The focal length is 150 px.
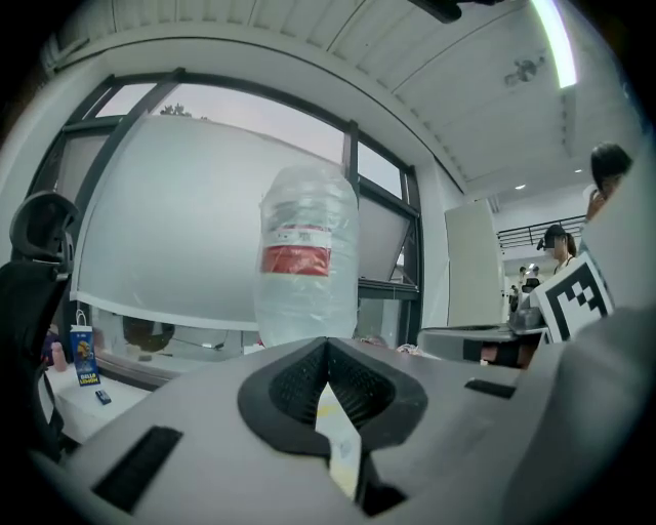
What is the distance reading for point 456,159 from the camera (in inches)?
59.93

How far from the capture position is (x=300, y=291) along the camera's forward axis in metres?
0.28

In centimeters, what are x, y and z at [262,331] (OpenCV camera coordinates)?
(-14.0, 15.4, 30.8)

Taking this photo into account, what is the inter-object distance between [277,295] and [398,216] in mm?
1503

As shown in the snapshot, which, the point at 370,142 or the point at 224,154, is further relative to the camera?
the point at 370,142

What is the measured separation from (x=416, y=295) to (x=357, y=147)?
146.1cm

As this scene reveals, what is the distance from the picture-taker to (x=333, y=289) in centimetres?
30.4

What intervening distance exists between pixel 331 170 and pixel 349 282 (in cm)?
26.4

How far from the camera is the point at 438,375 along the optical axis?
5.2cm

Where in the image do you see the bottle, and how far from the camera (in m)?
(306,256), 0.292 m

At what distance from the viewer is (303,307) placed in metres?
0.28

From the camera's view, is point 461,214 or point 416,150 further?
point 416,150

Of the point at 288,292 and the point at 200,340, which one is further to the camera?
the point at 200,340

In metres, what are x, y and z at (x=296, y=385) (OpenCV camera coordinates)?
(-0.017, 0.070, 0.073)

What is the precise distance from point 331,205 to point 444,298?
139.7 cm

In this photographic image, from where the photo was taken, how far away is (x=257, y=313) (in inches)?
12.49

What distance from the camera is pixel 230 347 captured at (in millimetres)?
700

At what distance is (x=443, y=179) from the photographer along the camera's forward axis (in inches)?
56.28
